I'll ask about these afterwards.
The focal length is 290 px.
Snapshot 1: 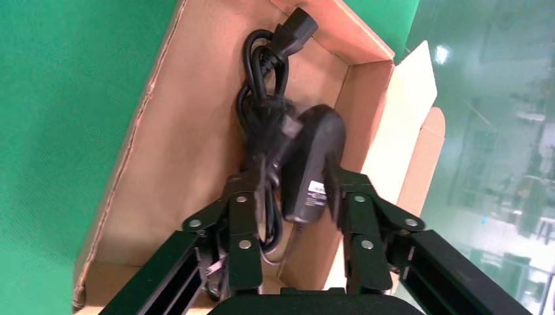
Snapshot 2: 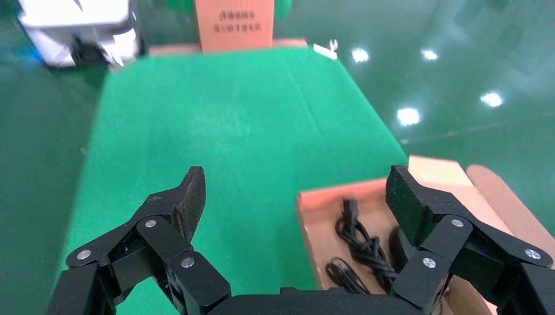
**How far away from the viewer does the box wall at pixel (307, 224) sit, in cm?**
Estimated at 43.2 cm.

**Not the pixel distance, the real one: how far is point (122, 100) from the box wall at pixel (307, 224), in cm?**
Somewhere around 44.8 cm.

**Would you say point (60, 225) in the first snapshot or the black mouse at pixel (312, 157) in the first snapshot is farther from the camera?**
The black mouse at pixel (312, 157) in the first snapshot is the more distant one.

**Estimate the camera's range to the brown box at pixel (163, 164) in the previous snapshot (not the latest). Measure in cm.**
The camera is 19.1 cm from the brown box at pixel (163, 164) in the previous snapshot (not the latest).

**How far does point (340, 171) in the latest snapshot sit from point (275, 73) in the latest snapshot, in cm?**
Roughly 31.0 cm.

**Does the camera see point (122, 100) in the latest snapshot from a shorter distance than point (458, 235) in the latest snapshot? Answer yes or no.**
no

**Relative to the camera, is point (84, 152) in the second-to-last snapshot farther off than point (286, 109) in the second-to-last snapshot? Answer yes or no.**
no

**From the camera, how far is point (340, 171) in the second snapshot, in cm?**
Close to 50.1 cm.

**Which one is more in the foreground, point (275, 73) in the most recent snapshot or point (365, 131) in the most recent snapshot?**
Point (365, 131) in the most recent snapshot is closer.

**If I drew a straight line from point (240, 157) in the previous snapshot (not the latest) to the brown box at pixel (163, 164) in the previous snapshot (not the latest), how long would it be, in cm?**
About 5.7 cm apart.

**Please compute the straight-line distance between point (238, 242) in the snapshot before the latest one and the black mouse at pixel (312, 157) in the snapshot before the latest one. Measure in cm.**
My estimate is 12.8 cm.

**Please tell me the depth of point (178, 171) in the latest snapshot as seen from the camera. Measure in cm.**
About 47.5 cm from the camera.

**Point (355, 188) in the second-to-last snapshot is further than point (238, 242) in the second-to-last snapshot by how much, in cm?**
By about 3.1 cm.

